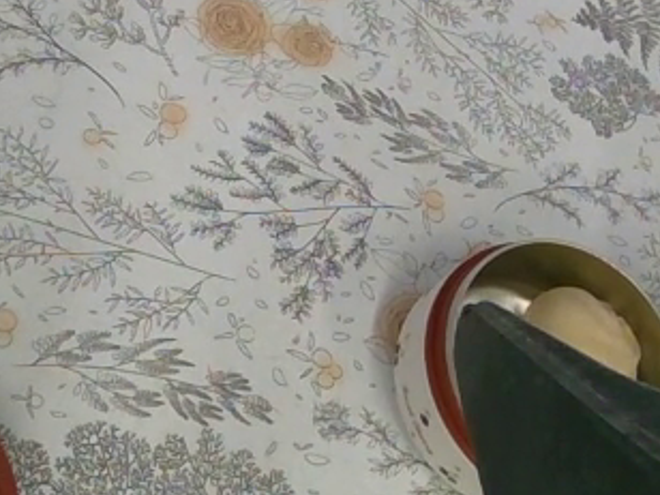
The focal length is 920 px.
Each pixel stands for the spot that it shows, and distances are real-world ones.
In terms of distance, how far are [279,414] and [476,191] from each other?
6.39 inches

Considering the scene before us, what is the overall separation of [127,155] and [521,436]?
0.33 meters

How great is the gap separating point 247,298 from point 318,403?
5.6 cm

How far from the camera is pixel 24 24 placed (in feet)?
1.41

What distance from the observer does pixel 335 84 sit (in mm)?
482

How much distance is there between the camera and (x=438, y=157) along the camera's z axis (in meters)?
0.49

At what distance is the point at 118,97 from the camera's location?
1.427ft

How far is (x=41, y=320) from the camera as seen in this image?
1.260 ft

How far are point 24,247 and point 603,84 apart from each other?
342mm

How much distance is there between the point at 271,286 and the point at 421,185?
101mm

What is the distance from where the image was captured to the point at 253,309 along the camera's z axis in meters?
0.42

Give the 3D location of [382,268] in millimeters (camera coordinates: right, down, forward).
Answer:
(23, 10, 453)

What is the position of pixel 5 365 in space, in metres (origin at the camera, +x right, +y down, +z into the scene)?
(-0.136, 0.049, 0.372)

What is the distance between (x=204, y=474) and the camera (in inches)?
15.24

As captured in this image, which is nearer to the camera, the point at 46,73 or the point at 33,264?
the point at 33,264

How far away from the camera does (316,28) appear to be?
0.49 m

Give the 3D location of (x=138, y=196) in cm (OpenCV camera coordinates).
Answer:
(-9.0, -2.4, 42.1)

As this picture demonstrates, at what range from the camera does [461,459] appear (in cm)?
39.0

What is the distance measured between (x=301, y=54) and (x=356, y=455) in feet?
0.67
